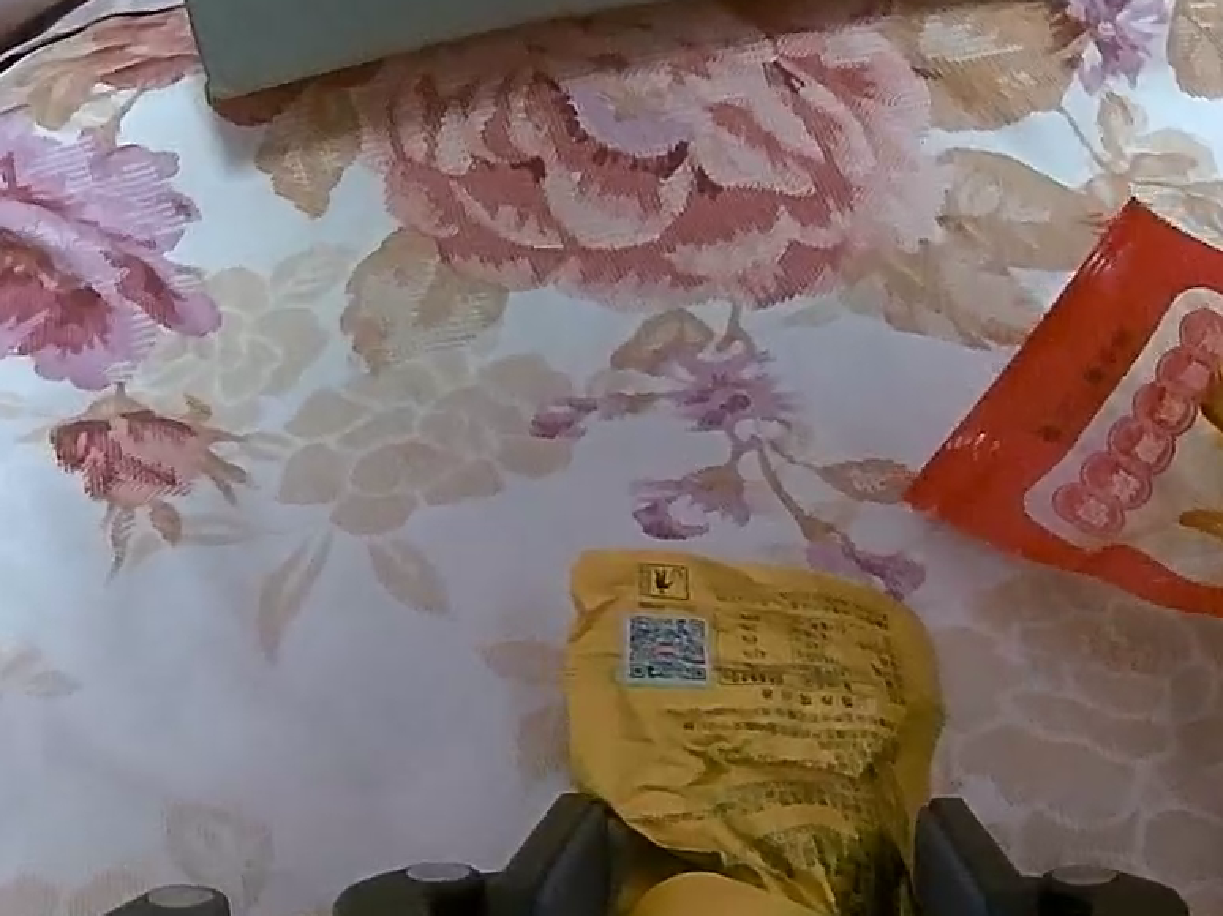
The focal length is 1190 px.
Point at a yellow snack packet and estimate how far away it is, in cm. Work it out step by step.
Location: (752, 713)
Opposite edges: (568, 722), (929, 767)
Size in the image = √((929 − 568)² + (767 − 722)²) = 364 px
True size ≈ 5.0 cm
Distance from the camera = focal length × true size / size in the image = 1190 × 5.0 / 364 = 16.3 cm
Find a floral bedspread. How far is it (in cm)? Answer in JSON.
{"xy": [138, 528], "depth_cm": 21.6}
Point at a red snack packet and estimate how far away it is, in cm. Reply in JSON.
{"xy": [1192, 435], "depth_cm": 20.9}
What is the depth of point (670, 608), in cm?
17.2
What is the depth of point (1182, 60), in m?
0.331
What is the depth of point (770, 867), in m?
0.142
